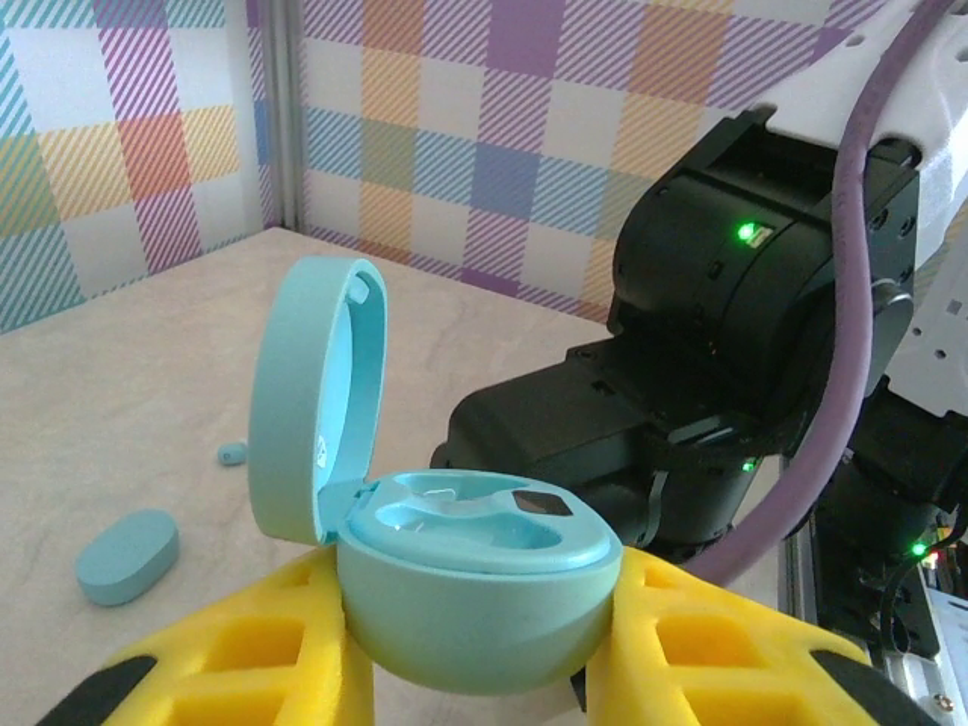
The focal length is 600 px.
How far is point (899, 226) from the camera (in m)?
0.16
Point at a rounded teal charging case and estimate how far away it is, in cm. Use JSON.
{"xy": [478, 575], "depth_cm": 6.4}
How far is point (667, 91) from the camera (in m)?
0.65
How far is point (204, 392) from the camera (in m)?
0.52
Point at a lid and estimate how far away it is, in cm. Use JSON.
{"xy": [318, 389], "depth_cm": 6.1}
